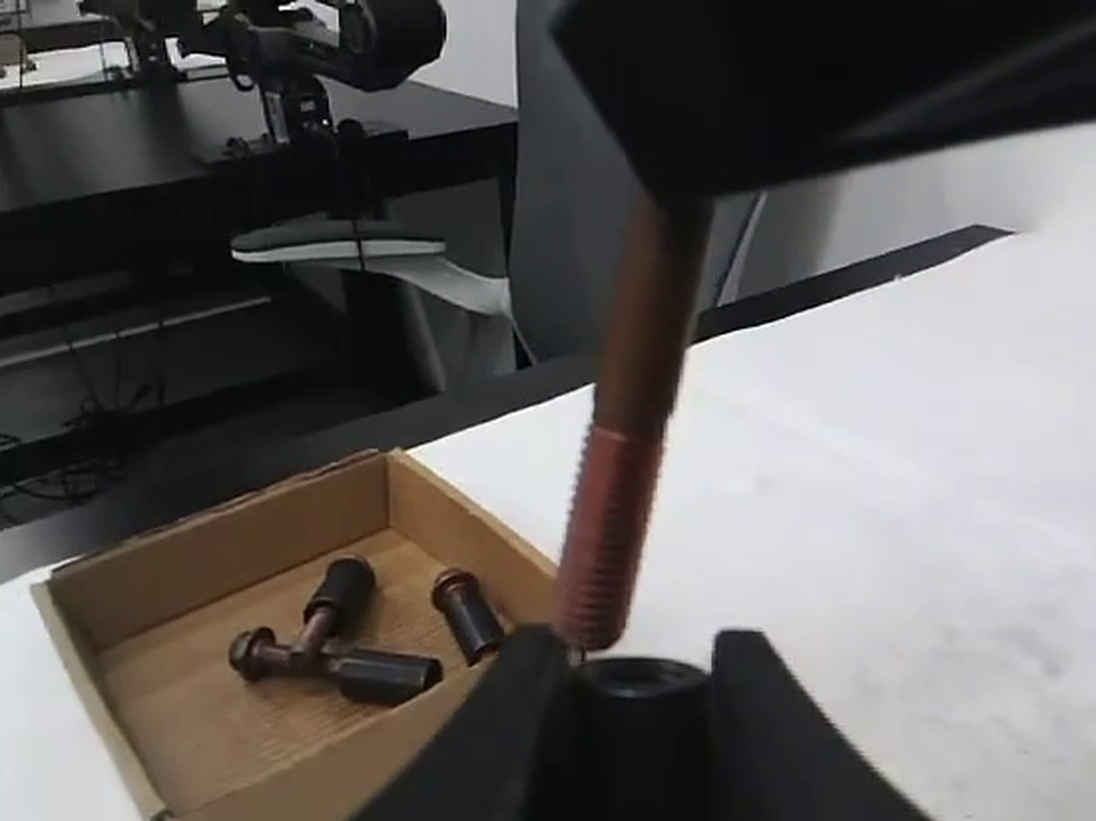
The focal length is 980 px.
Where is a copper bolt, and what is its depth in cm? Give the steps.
Position in the image: (620, 427)
Opposite edges: (583, 647), (674, 208)
Apparent size = √((674 - 583)² + (647 - 208)²) = 448 px
Real size ≈ 4.9 cm
Distance = focal length × real size / apparent size = 980 × 4.9 / 448 = 10.7 cm
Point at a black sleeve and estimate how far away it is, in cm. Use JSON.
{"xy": [630, 798], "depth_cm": 11.0}
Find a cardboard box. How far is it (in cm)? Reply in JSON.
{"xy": [136, 570], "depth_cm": 40.8}
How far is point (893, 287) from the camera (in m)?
0.74
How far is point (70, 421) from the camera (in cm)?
218.4
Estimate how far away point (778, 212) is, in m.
1.06
